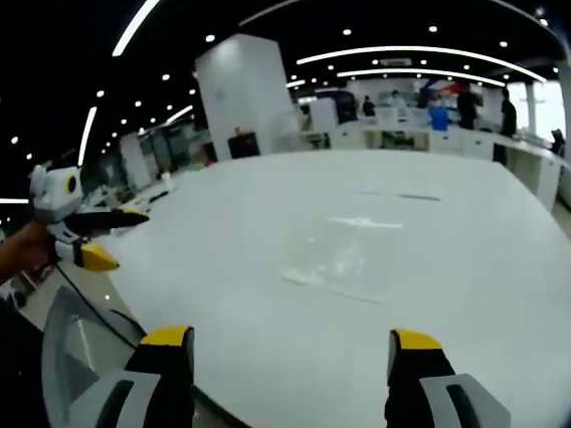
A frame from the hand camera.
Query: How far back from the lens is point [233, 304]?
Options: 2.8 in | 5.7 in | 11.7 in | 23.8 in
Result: 11.7 in
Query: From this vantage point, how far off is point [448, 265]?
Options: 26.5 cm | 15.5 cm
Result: 26.5 cm
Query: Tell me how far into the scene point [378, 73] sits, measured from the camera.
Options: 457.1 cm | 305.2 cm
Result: 457.1 cm
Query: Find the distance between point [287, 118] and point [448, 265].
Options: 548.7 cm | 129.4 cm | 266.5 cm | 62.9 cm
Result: 266.5 cm
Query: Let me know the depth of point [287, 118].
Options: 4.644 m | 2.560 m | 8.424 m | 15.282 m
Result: 2.560 m
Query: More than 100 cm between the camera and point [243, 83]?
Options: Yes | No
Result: Yes
